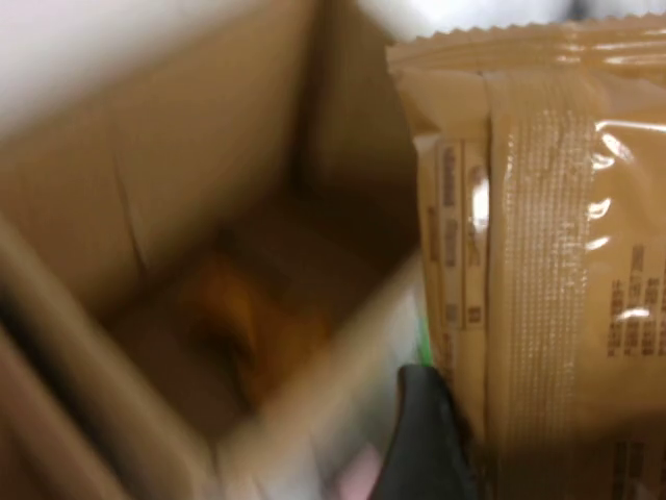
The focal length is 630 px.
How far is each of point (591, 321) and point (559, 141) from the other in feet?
0.102

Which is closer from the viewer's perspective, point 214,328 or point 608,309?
point 608,309

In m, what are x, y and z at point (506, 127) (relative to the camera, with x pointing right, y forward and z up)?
(0.028, 0.099, 0.020)

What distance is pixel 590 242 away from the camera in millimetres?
103

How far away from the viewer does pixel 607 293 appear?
105 millimetres

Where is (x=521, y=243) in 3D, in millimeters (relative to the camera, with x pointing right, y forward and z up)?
(32, 104, 2)

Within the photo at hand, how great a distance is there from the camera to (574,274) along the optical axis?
0.344 feet

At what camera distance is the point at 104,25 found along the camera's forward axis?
0.363m

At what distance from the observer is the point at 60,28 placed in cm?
34.7

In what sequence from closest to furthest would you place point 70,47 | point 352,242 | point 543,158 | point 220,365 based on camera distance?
point 543,158 → point 70,47 → point 220,365 → point 352,242

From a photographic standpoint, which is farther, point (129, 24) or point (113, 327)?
point (113, 327)

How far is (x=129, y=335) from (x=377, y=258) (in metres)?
0.203

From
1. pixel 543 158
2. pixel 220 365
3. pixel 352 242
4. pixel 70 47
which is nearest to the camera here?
pixel 543 158

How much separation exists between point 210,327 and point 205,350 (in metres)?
0.017

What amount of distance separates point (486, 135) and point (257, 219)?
431 mm

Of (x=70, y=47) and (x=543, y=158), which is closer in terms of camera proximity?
(x=543, y=158)

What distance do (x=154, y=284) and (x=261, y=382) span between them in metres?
0.113

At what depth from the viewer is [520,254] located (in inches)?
4.13

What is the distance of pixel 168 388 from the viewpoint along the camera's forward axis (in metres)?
0.434

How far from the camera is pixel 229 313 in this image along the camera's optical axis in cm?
46.1

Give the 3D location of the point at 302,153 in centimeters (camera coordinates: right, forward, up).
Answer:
(-2.2, 51.4, 8.5)

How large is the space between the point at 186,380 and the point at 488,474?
0.354 metres

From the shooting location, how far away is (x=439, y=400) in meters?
0.097
